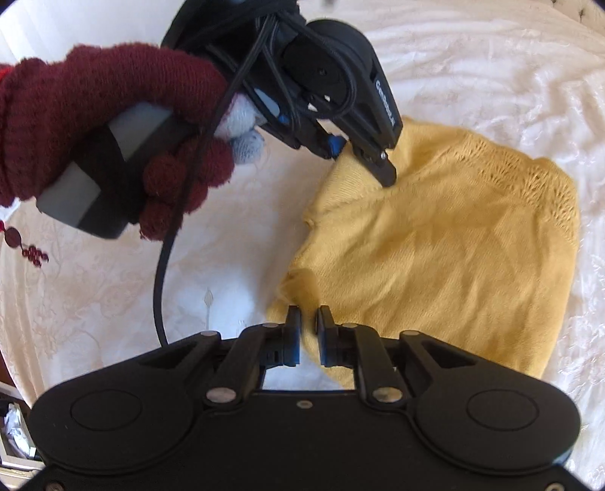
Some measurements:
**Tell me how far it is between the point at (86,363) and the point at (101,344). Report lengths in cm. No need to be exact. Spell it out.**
Three centimetres

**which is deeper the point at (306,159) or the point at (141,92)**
The point at (306,159)

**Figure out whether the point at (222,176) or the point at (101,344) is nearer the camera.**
The point at (222,176)

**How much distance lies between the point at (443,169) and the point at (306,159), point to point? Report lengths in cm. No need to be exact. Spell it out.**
Thirteen centimetres

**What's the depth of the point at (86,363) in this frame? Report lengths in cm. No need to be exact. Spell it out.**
Nineteen centimetres

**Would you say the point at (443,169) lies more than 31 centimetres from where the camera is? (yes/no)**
No

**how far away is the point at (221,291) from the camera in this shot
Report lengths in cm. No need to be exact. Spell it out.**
Twenty-one centimetres

